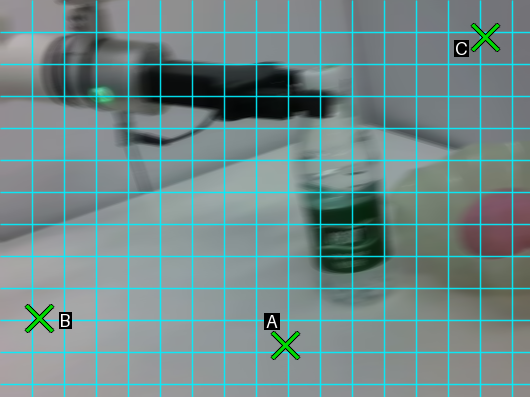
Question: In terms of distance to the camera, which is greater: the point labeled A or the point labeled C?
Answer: The point labeled C, by depth.

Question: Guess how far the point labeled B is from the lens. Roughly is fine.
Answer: 0.57 m.

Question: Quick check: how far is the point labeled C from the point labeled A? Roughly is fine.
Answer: Estimated: 0.39 m.

